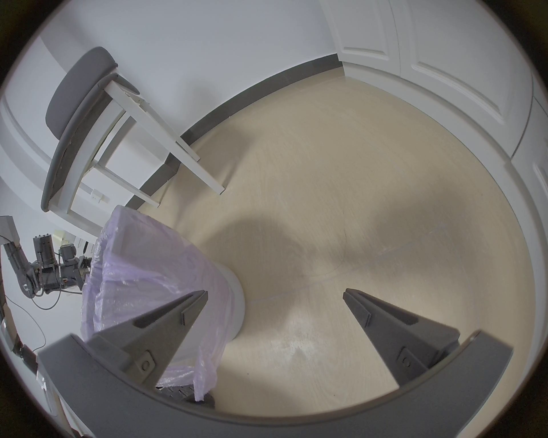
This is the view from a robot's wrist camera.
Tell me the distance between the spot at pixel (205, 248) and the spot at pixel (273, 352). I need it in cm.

distance from the spot at pixel (205, 248) to the spot at pixel (273, 352) is roughly 29.7 cm

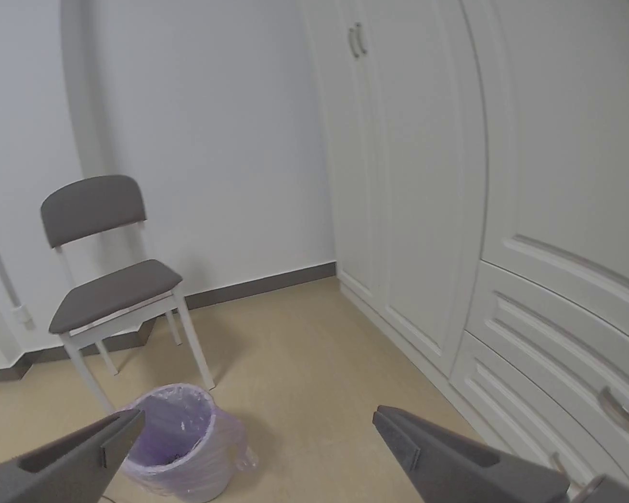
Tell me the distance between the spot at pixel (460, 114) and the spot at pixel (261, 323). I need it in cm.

distance from the spot at pixel (460, 114) to the spot at pixel (261, 323) is roughly 107.2 cm

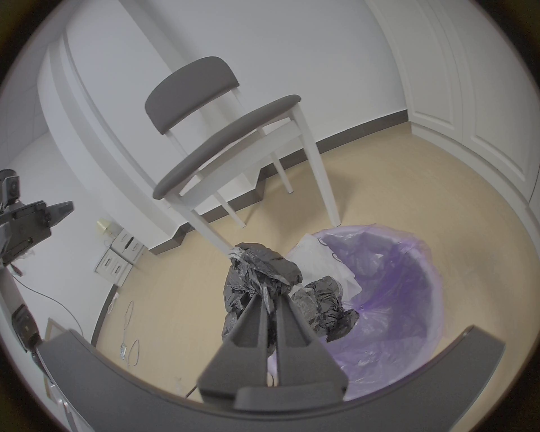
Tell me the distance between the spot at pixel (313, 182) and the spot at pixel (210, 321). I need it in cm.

distance from the spot at pixel (313, 182) to the spot at pixel (210, 321) is roughly 81.3 cm

